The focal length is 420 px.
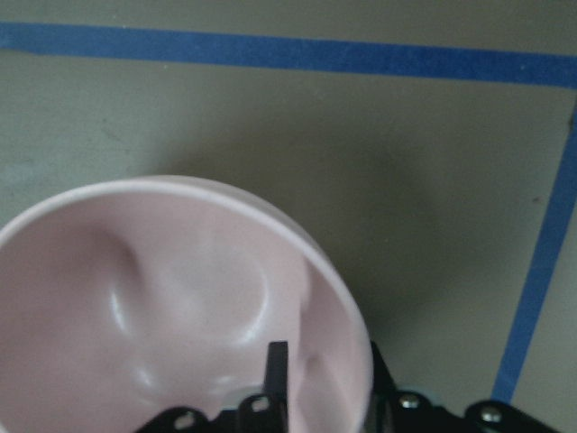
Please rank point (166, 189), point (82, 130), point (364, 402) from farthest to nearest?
point (82, 130)
point (364, 402)
point (166, 189)

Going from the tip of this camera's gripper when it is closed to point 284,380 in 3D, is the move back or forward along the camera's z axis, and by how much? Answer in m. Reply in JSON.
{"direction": "back", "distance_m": 0.032}

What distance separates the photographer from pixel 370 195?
0.510 feet

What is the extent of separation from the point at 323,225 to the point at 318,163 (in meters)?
0.02

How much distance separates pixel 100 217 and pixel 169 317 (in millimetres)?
52

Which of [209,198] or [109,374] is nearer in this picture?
[209,198]

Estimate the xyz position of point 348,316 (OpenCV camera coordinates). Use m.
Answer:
(0.018, 0.030, 0.128)

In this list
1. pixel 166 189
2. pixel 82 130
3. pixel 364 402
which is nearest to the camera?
pixel 166 189

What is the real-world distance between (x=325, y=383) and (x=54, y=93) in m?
0.14

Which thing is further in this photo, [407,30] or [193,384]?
[193,384]

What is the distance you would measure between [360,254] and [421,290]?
3.0 cm

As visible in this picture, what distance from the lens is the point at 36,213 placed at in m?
0.11

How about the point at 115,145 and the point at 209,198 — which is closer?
the point at 209,198

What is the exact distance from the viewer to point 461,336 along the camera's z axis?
0.577 feet

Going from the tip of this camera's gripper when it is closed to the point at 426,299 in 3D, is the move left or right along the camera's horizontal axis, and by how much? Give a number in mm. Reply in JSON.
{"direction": "right", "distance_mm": 44}

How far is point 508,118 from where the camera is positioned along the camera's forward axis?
0.14 m

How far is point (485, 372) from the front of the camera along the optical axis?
0.597ft

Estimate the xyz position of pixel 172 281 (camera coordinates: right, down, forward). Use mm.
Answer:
(-45, 24, 160)

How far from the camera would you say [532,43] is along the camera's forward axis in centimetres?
13.6

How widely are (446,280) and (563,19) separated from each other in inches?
3.85

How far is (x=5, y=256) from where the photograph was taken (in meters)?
0.11

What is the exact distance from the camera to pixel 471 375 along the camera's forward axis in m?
0.18

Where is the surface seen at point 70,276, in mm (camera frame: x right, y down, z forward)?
(-72, 19, 137)

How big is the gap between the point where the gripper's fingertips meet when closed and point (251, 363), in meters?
0.03

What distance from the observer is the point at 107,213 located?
13.1 cm

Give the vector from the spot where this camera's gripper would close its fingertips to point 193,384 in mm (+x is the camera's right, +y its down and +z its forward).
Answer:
(-50, 9, 6)

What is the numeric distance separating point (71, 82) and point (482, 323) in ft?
0.60
